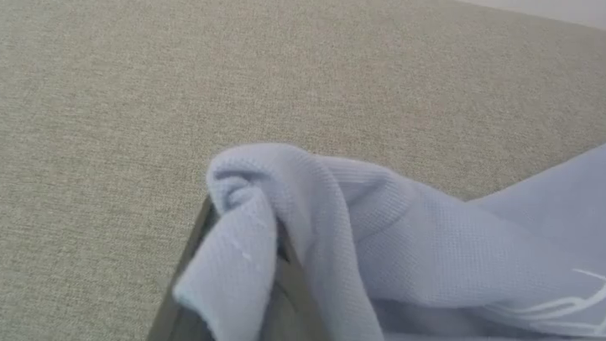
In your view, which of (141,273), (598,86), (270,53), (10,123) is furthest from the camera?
(598,86)

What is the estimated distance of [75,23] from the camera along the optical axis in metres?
0.266

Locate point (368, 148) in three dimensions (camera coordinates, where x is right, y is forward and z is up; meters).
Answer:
(0.035, 0.236, 0.012)

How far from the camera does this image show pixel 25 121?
0.205 meters

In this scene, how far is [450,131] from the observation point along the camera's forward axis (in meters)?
0.257

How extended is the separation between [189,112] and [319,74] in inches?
3.60

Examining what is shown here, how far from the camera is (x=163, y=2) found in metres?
0.303

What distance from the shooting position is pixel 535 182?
0.774ft

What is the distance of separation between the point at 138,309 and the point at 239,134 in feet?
0.329

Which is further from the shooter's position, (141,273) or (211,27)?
(211,27)

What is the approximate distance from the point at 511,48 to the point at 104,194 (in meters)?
0.323

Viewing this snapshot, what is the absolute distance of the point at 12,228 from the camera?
17.1 centimetres

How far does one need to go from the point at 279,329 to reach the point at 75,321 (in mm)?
130

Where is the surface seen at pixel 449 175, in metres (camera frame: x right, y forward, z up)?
(0.078, 0.234, -0.003)

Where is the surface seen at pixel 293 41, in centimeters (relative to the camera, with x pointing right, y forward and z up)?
(-0.7, 29.3, 9.2)

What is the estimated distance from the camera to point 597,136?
11.15 inches

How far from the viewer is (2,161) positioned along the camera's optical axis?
189 mm

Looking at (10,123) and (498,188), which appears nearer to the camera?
(10,123)

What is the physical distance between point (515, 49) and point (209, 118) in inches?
10.22

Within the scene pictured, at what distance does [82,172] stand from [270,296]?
16.0 centimetres

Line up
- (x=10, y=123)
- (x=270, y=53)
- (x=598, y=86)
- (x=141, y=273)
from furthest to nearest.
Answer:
(x=598, y=86), (x=270, y=53), (x=10, y=123), (x=141, y=273)

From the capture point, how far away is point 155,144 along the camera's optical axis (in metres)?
0.210
